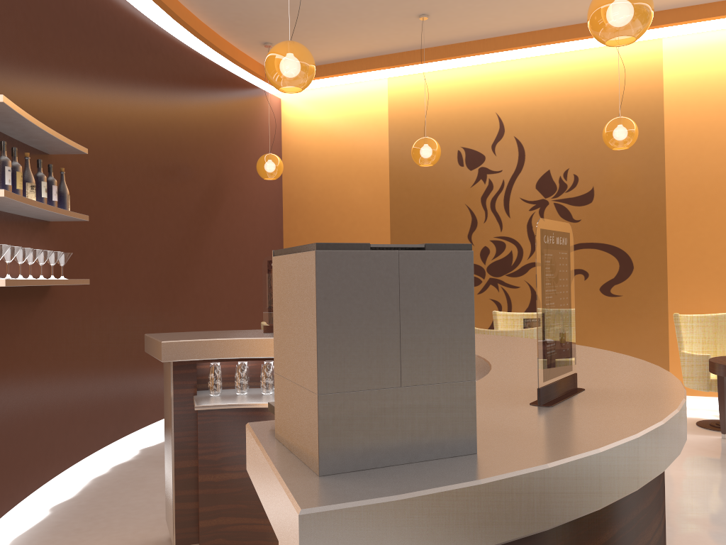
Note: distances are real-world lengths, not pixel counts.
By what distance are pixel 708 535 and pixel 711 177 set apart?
4334 millimetres

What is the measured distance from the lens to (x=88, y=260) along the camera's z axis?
4722 mm

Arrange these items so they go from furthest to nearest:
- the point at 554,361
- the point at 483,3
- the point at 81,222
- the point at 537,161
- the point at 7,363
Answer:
the point at 537,161
the point at 483,3
the point at 81,222
the point at 7,363
the point at 554,361

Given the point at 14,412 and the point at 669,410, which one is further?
the point at 14,412

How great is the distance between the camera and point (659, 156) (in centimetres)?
668

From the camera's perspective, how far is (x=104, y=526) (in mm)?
3582

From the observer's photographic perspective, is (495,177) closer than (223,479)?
No

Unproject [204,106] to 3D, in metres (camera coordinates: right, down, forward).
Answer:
(-1.70, -1.78, 6.74)

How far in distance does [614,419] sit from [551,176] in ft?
20.4

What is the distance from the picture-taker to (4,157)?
3244mm

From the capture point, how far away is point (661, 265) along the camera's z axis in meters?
6.66

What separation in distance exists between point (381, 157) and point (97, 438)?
4667mm

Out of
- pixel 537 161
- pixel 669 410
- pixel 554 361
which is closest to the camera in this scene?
pixel 669 410

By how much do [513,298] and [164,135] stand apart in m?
4.16

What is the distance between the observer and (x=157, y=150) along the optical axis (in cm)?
586

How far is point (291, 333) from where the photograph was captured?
103 cm

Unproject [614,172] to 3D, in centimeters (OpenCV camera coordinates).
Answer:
(273, -108, 684)

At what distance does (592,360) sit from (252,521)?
1734 mm

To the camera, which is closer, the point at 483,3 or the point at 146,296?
the point at 146,296

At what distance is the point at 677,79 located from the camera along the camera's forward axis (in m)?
6.61

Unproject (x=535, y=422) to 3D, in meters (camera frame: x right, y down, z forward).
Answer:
(0.34, 0.29, 1.22)

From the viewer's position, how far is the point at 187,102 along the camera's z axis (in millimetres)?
6424

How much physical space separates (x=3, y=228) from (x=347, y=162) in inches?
196
